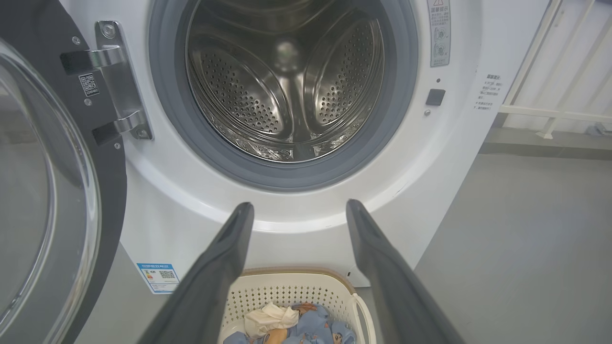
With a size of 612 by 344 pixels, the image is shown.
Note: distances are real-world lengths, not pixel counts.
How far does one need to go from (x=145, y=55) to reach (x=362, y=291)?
577mm

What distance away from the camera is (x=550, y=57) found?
3.630 feet

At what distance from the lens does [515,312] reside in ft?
1.712

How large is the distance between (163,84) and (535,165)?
62.73 inches

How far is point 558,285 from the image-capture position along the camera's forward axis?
0.584 m

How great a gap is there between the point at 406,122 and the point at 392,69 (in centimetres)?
7.8

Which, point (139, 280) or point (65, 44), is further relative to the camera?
point (139, 280)

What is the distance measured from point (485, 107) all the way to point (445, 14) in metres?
0.132

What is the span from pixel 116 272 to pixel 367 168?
2.030 feet

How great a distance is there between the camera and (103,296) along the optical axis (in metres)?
0.499

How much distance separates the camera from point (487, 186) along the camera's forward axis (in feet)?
3.177

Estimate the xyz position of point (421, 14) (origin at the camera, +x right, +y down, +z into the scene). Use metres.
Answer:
(0.131, -0.171, 0.263)

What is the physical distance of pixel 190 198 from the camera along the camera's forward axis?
0.372m

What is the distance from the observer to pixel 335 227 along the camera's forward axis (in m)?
0.414

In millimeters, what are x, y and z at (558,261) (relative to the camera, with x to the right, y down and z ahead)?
(731, 275, 653)

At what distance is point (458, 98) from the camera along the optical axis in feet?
1.016

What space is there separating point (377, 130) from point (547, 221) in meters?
0.910

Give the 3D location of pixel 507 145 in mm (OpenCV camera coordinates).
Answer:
(1065, -111, 1228)

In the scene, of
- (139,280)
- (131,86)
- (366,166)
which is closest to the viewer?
(131,86)

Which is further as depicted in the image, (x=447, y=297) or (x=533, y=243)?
(x=533, y=243)

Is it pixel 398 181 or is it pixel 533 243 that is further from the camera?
pixel 533 243

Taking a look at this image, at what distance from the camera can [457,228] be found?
0.750 m

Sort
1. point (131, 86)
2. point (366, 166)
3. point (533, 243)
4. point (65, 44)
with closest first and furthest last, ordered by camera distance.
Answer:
point (65, 44)
point (131, 86)
point (366, 166)
point (533, 243)
